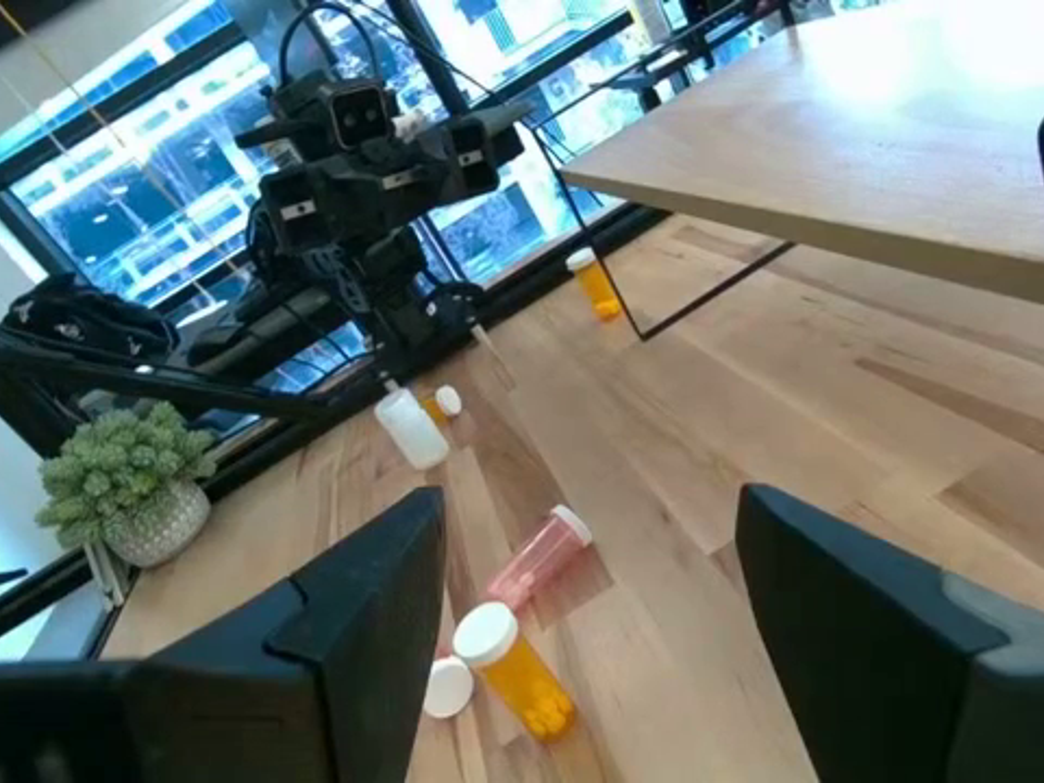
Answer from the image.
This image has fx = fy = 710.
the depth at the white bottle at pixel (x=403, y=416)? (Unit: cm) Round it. 54
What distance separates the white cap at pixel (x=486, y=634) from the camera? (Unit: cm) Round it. 27
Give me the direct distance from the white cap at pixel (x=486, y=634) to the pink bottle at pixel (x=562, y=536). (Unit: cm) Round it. 11
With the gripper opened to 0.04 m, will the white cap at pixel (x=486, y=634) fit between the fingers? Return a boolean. true
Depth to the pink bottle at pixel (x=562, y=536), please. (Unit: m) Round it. 0.38
